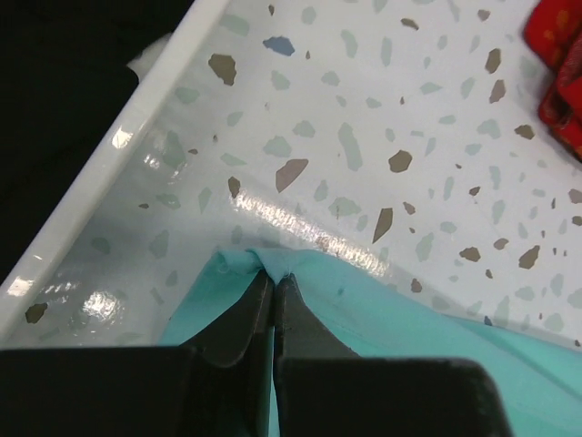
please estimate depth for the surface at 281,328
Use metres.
approximately 0.087 metres
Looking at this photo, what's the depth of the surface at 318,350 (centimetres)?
approximately 7.3 centimetres
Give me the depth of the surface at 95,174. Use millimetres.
approximately 114 millimetres
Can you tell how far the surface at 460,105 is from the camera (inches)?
approximately 10.1 inches
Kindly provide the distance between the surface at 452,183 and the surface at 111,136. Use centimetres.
approximately 22.5 centimetres
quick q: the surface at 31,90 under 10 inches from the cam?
yes
